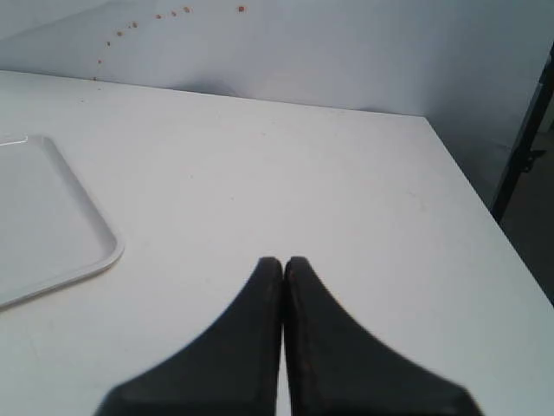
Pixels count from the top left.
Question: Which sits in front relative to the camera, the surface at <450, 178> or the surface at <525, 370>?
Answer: the surface at <525, 370>

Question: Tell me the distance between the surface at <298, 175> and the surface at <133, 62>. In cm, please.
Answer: 35.4 cm

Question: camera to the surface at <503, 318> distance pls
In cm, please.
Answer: 36.6 cm

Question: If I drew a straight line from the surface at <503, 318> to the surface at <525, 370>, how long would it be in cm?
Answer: 5.0 cm

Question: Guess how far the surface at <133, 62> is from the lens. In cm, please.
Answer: 68.4 cm

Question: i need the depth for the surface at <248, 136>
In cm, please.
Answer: 59.4 cm

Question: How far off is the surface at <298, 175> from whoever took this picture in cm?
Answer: 52.0 cm

